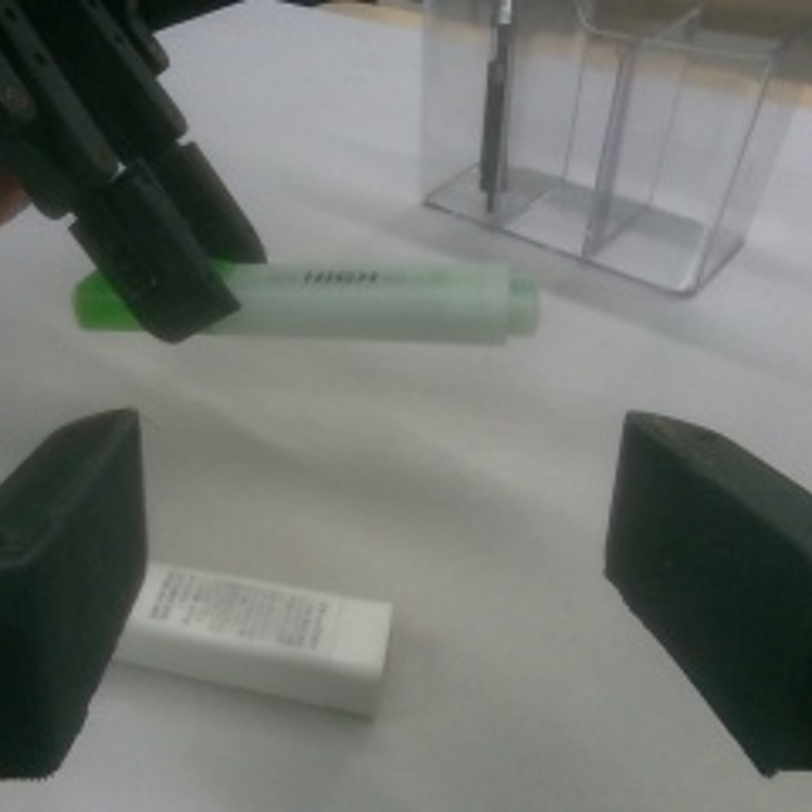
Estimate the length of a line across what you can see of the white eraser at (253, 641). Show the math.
Actual span ~ 2.4 cm
Edges: (245, 689), (264, 583)
Span in the image = sqrt((264 - 245)**2 + (689 - 583)**2) = 108 px
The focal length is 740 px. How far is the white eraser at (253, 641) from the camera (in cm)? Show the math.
Depth = focal length * actual span / span in the image = 740 * 2.4 / 108 = 16.4 cm
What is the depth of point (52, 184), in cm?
15.7
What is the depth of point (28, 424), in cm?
24.5
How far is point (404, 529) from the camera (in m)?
0.20
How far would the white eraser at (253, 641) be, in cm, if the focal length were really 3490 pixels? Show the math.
Depth = focal length * actual span / span in the image = 3490 * 2.4 / 108 = 77.6 cm
